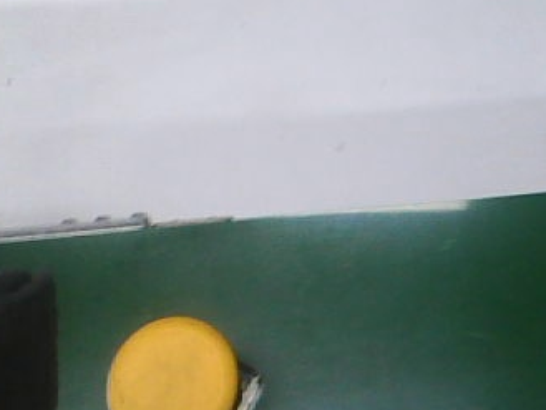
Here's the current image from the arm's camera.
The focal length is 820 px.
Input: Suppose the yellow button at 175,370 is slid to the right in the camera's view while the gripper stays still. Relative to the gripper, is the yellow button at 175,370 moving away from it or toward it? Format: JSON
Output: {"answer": "toward it"}
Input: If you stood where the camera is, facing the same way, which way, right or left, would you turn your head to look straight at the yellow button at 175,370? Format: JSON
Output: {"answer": "left"}
